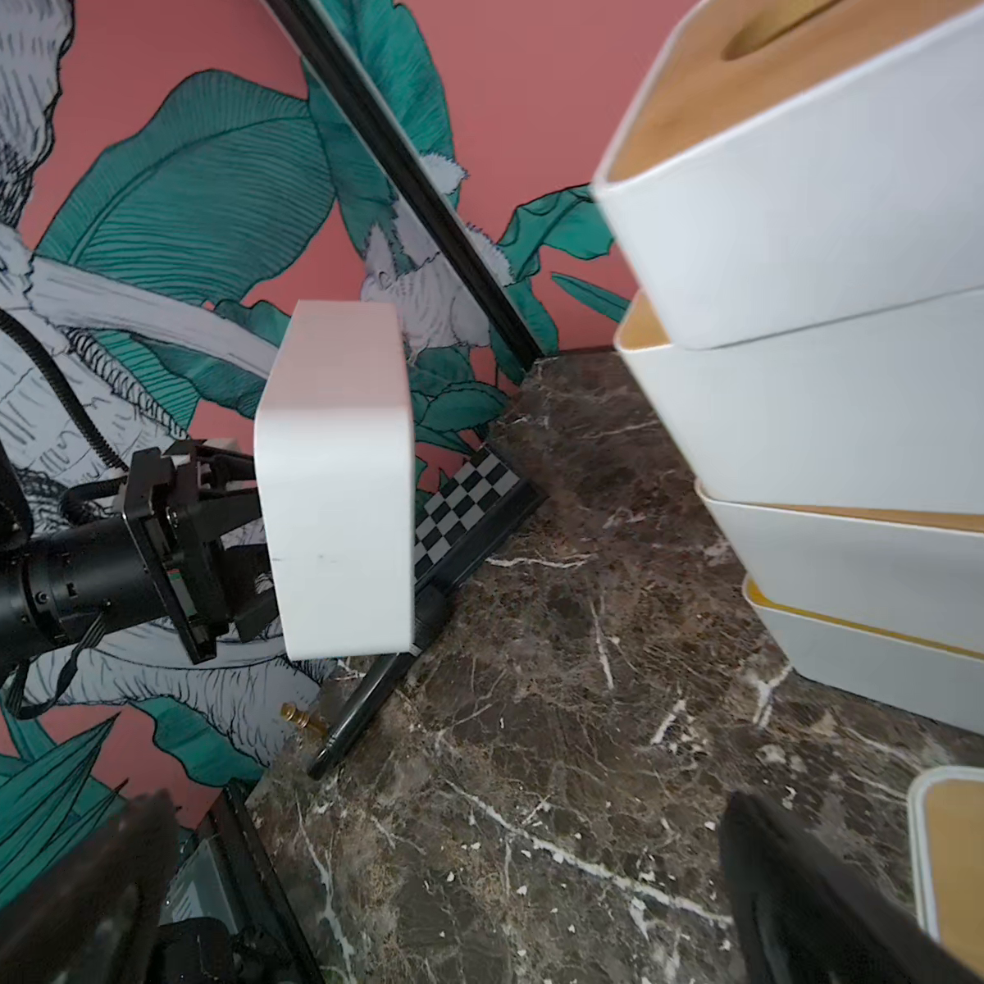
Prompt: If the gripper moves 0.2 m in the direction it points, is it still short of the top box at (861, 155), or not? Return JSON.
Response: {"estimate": false}

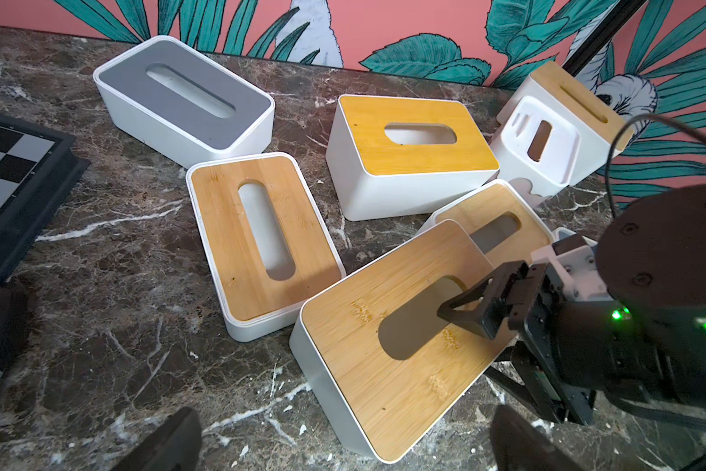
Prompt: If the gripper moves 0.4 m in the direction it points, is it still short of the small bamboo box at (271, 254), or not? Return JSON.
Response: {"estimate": false}

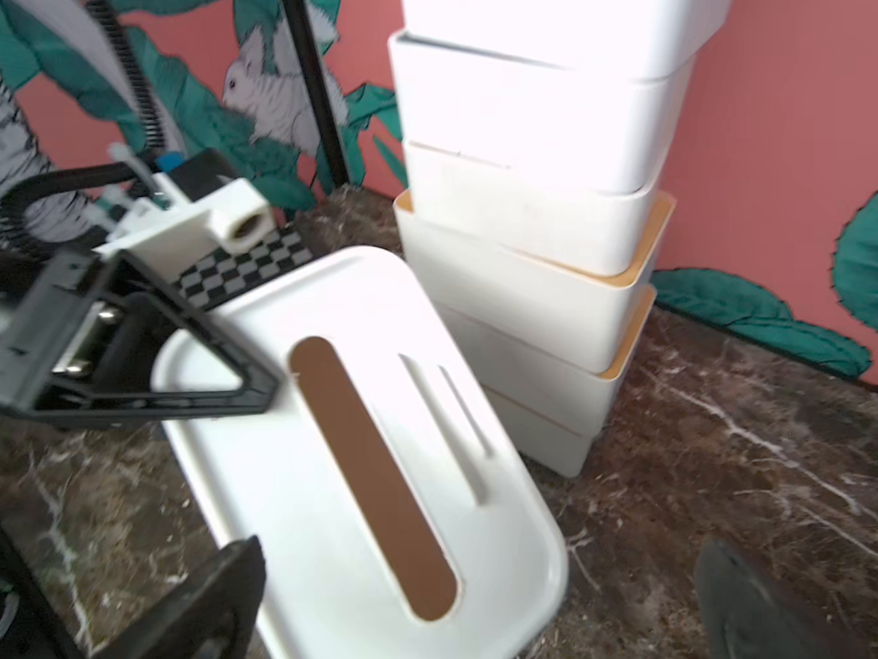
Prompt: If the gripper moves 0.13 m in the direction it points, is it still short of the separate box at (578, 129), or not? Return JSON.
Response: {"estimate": true}

